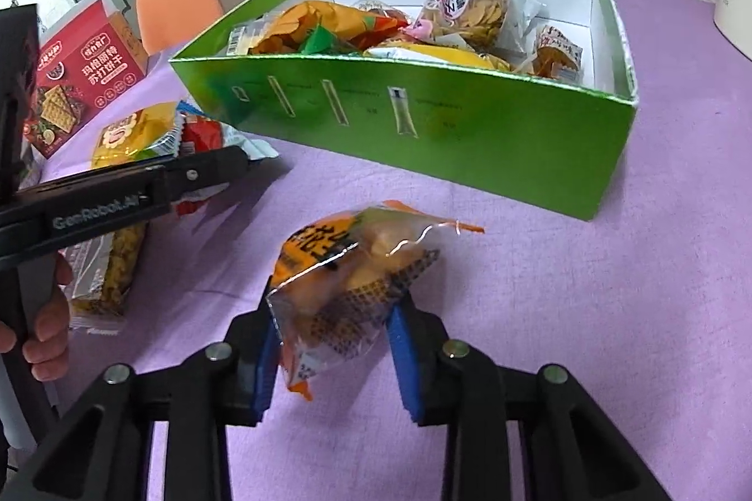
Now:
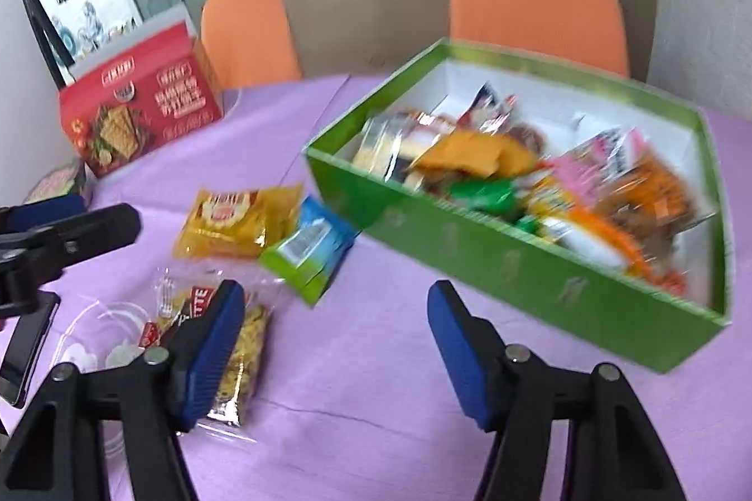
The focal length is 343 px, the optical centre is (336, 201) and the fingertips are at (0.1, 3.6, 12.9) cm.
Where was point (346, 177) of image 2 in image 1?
[198, 67]
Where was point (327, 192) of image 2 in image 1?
[193, 90]
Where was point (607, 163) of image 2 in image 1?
[451, 4]
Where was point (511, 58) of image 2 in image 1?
out of view
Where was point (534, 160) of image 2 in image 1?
[374, 17]
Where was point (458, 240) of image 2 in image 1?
[286, 88]
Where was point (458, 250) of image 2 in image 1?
[291, 101]
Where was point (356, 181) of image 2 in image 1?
[204, 66]
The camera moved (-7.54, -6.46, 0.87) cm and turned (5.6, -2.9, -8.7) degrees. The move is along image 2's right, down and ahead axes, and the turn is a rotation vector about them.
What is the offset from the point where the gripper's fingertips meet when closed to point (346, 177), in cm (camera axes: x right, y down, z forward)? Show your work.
In image 1: (198, 67)
Lens distortion: too large to triangulate
Depth ≈ 21.3 cm
Right of the camera = (x - centre x) * depth / focal length = (346 - 336) * 21.3 / 343 = 0.6 cm
Down from the camera = (y - centre y) * depth / focal length = (177 - 201) * 21.3 / 343 = -1.5 cm
From the fingertips = (right, down, depth) - fingertips = (0.6, -1.5, 21.3) - (0.1, 3.6, 12.9) = (0.5, -5.1, 8.4) cm
Between the fingers? no
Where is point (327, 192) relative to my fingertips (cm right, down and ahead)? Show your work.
In image 1: (193, 90)
Lens distortion: too large to triangulate
Depth ≈ 24.5 cm
Right of the camera = (x - centre x) * depth / focal length = (327 - 336) * 24.5 / 343 = -0.6 cm
Down from the camera = (y - centre y) * depth / focal length = (192 - 201) * 24.5 / 343 = -0.6 cm
From the fingertips = (right, down, depth) - fingertips = (-0.6, -0.6, 24.5) - (0.1, 3.6, 12.9) = (-0.7, -4.2, 11.6) cm
Between the fingers? no
